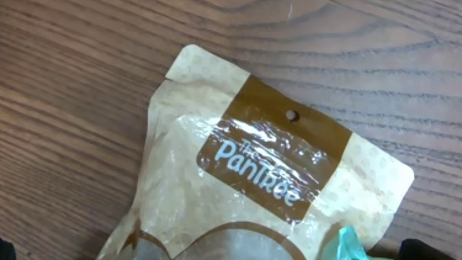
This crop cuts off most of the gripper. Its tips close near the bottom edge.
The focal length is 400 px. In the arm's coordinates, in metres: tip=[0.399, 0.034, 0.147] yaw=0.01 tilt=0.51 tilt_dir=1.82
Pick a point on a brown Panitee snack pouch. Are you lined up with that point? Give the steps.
Brown Panitee snack pouch: at (263, 176)
Where the gripper would land: (227, 185)
Gap right in the image ≈ 0.019 m
Gap up in the image ≈ 0.006 m
Image right, in the arm's axes = (cos(yaw), sin(yaw)) = (cos(0.01), sin(0.01)) = (1.000, 0.010)
Image up, in the arm's axes = (-sin(yaw), cos(yaw)) = (-0.010, 1.000)
Move = gap right * image right + gap up * image up = 0.019 * (1.000, 0.010) + 0.006 * (-0.010, 1.000) = (0.019, 0.006) m
Target = tip + move = (0.399, 0.034) + (0.019, 0.006) = (0.418, 0.040) m
Distance to move = sqrt(0.019^2 + 0.006^2) = 0.01992 m
Lined up (within 0.02 m)? 0.01992 < 0.02, so yes
